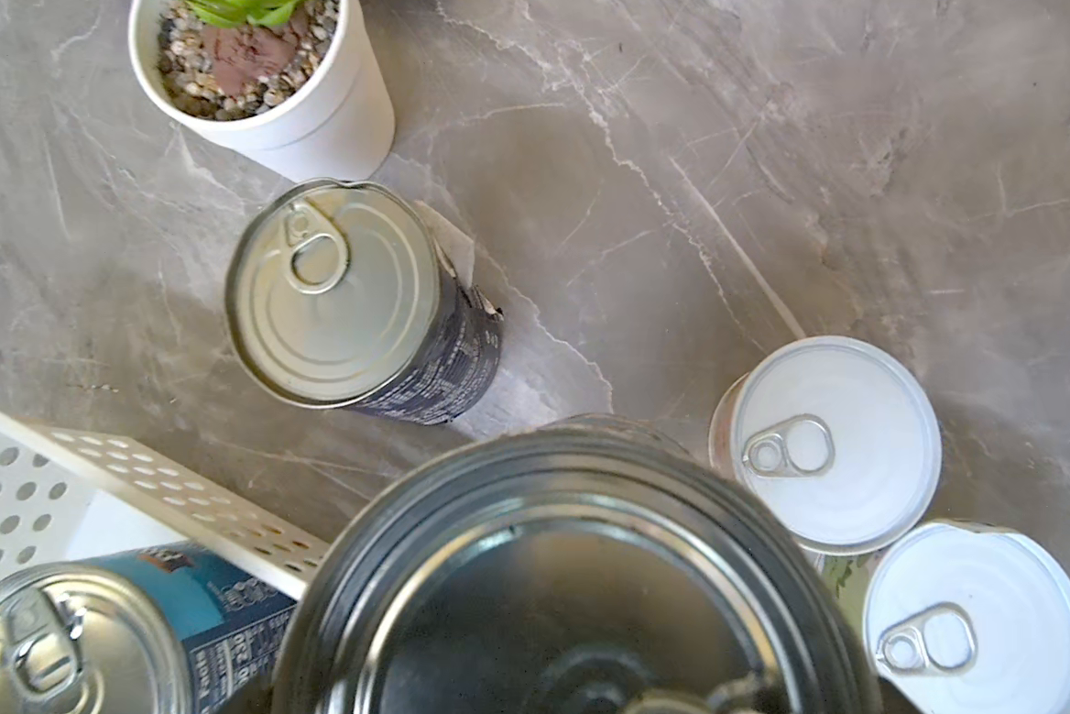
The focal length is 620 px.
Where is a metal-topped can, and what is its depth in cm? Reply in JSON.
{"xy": [358, 324], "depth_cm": 20.7}
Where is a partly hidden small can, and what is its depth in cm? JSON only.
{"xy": [95, 656], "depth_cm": 19.2}
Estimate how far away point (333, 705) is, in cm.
7.9
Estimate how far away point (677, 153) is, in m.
0.320
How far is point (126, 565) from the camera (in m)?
0.200
